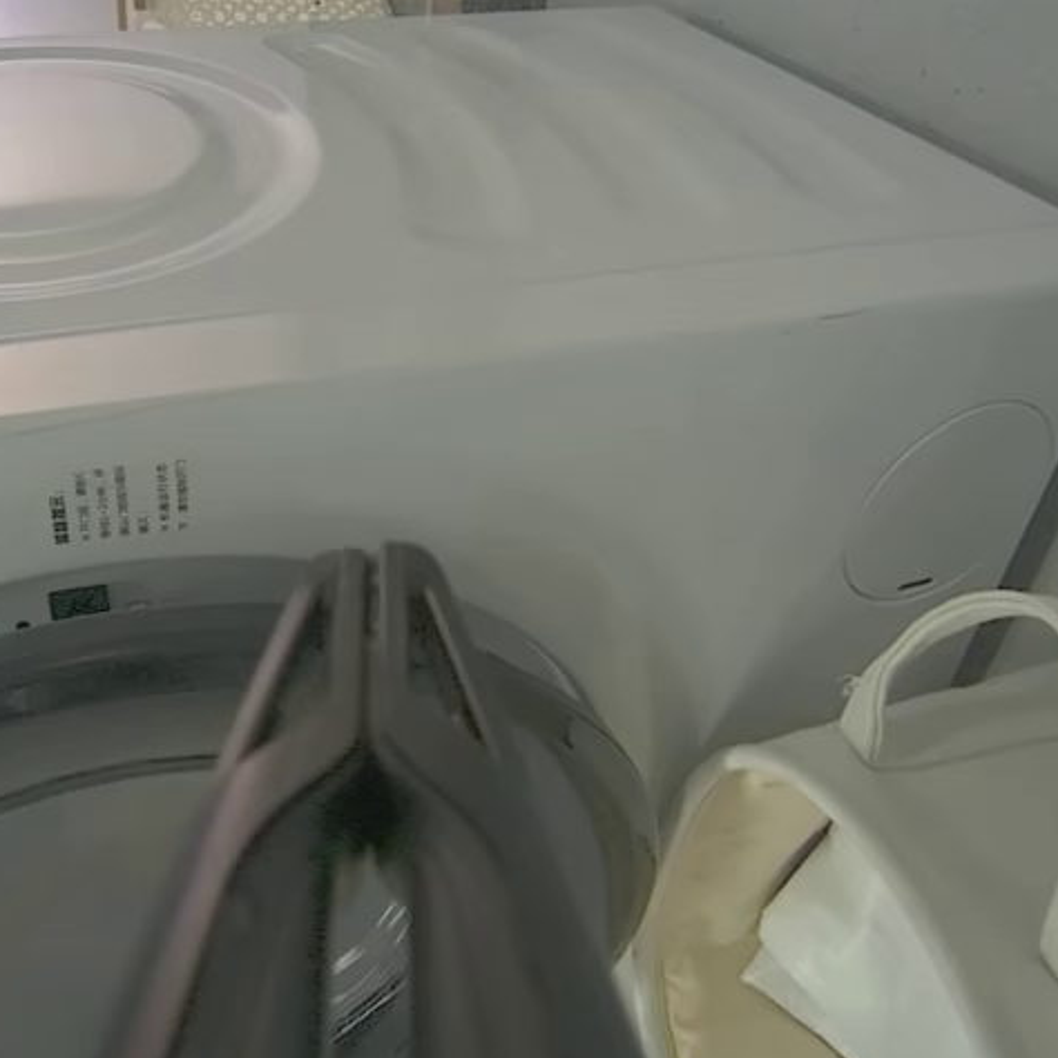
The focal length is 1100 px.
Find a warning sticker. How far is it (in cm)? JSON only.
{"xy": [117, 498], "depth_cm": 33.2}
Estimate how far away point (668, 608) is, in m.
0.431
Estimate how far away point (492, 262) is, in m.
0.404
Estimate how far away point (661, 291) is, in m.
0.385
